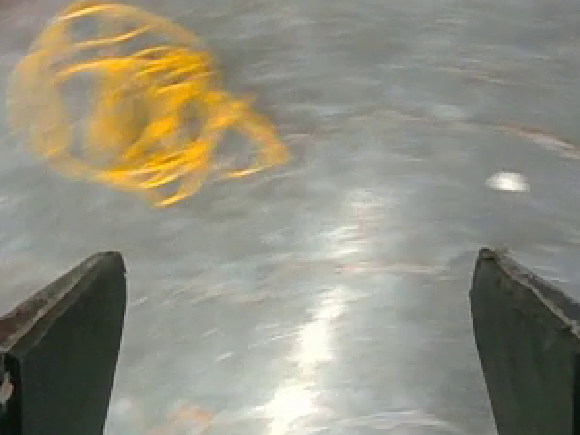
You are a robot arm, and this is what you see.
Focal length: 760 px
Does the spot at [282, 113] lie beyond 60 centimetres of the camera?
no
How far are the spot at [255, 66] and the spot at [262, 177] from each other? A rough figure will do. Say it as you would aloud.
four centimetres
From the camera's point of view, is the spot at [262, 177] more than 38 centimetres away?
no
